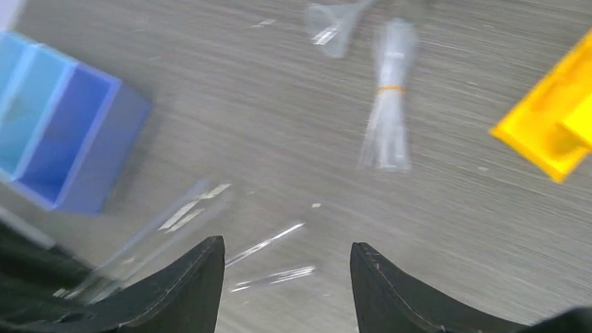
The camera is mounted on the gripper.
- gripper close to the blue three-compartment tray at pixel (60, 122): should it move right or left to line up?
- Left.
- The blue three-compartment tray at pixel (60, 122) stays where it is. Does the yellow holed rack at pixel (539, 139) need to be moved left or right to reach it?
- Left.
- Does moving the gripper forward 5 inches result in the fingertips passing the blue three-compartment tray at pixel (60, 122)?
- No.
